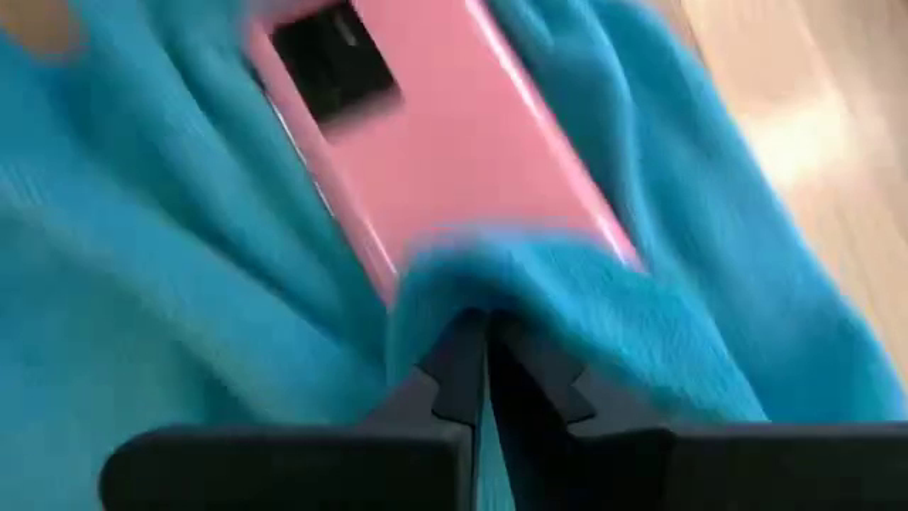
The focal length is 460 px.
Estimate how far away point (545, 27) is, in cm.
14.8
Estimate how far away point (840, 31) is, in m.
0.175
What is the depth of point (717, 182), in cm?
14.5
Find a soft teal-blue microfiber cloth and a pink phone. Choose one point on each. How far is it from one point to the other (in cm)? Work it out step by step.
Soft teal-blue microfiber cloth: pixel (193, 312), depth ≈ 12.4 cm
Pink phone: pixel (433, 144), depth ≈ 13.6 cm
Offset in the image plane ≈ 8.1 cm
Depth offset = 13.6 - 12.4 = 1.2 cm
Distance = sqrt(offset in the image plane^2 + depth offset^2) = sqrt(8.1^2 + 1.2^2) = 8.2 cm
